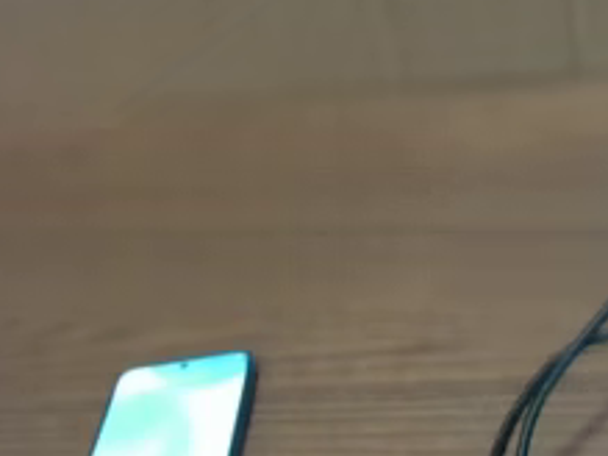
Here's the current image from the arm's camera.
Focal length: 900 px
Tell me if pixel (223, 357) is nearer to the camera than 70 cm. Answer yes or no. yes
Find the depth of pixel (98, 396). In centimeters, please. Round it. 49
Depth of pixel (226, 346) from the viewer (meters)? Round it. 0.49
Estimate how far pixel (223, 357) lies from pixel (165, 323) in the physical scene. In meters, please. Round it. 0.07
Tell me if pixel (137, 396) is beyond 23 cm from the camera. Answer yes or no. yes
